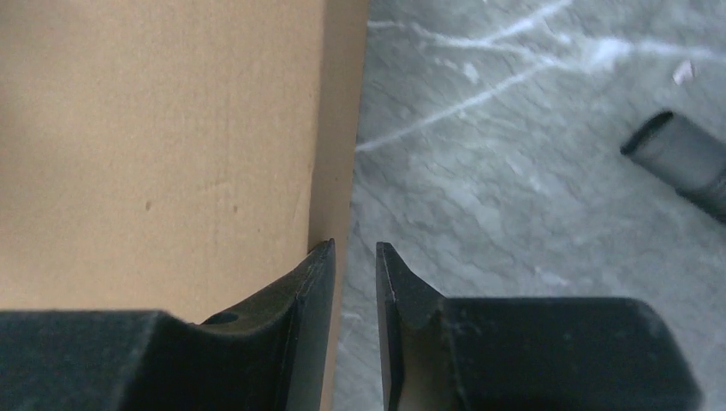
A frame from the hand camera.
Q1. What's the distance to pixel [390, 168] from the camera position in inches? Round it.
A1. 7 inches

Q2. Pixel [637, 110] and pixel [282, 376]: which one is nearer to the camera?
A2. Pixel [282, 376]

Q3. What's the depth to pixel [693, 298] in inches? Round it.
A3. 7 inches

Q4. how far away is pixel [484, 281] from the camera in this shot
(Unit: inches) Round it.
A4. 7 inches

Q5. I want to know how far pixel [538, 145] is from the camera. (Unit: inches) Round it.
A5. 7 inches

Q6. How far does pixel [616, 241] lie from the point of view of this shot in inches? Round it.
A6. 7 inches

